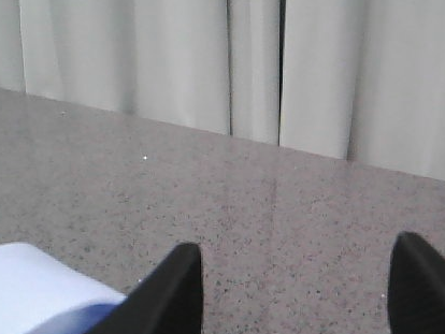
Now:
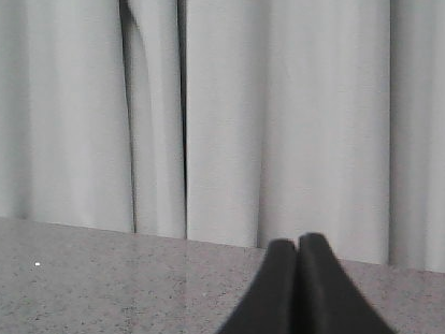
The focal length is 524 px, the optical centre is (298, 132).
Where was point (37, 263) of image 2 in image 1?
[145, 157]
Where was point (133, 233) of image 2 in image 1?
[230, 136]
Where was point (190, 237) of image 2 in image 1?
[283, 144]
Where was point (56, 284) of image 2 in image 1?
[163, 177]
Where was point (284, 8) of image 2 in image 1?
out of view
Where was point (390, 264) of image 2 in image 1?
out of view
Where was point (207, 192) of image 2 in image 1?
[302, 102]
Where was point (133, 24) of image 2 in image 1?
out of view
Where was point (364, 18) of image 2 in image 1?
out of view
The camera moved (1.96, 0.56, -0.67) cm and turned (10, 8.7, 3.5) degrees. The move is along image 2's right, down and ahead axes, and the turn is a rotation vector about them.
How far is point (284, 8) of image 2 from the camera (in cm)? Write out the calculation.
Same point in image 1: out of view, so can't triangulate
Depth by eye ~ 65.9 cm
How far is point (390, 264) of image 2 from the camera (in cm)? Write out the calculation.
Same point in image 1: out of view, so can't triangulate
Depth by eye ~ 65.6 cm
